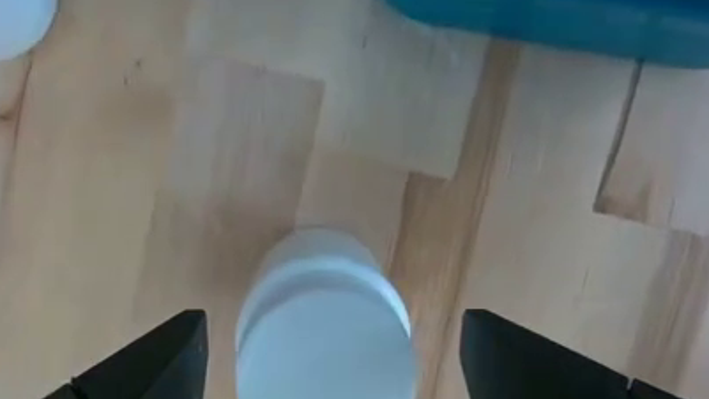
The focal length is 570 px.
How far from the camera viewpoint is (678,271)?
18.7 centimetres

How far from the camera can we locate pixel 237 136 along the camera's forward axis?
0.171 meters

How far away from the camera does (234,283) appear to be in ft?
0.575

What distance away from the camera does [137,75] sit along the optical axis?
0.549 feet

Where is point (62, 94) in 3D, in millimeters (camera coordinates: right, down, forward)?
(-87, -32, 166)

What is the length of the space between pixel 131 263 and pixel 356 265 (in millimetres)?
85

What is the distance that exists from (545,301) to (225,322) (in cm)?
10.0

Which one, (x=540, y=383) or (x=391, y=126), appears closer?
(x=540, y=383)

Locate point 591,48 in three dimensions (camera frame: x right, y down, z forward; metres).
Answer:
(0.065, -0.042, 0.171)

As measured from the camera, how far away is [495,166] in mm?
179

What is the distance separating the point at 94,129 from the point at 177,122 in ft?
0.083

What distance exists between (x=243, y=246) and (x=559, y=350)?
110mm

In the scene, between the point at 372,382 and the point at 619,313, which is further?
the point at 619,313

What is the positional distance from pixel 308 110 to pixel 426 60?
0.037 metres

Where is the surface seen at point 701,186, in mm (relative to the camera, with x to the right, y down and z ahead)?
(103, -3, 185)

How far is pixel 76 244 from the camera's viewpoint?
170 mm

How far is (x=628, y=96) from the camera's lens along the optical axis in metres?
0.181

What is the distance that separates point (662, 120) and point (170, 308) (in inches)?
6.25

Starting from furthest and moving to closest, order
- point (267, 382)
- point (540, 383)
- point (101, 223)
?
point (101, 223), point (267, 382), point (540, 383)

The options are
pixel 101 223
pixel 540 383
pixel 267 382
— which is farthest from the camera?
pixel 101 223

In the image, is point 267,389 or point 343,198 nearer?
point 267,389

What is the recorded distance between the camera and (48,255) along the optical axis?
169 millimetres

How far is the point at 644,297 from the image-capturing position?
18.7cm
